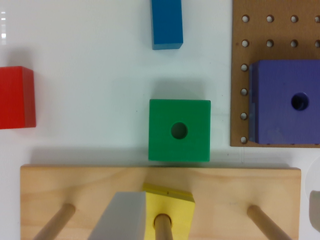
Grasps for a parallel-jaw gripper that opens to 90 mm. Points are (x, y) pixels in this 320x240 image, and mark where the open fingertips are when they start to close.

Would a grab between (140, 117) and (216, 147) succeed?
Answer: Yes

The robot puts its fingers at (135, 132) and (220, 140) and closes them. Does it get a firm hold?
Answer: Yes

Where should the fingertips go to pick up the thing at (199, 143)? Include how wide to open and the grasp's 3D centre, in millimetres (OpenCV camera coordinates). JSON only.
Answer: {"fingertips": [[138, 129], [217, 129]], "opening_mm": 82, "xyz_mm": [18, 10, 318]}

